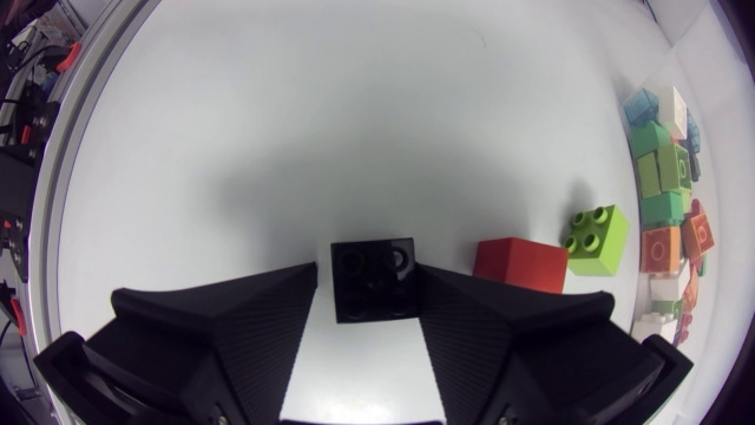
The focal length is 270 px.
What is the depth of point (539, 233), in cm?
12.0
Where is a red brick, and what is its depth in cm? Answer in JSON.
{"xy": [520, 265], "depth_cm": 8.6}
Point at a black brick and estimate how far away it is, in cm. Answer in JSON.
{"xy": [372, 280], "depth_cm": 11.1}
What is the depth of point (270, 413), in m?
0.068
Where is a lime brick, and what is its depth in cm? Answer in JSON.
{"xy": [595, 231], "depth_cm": 9.7}
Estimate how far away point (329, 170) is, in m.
0.125
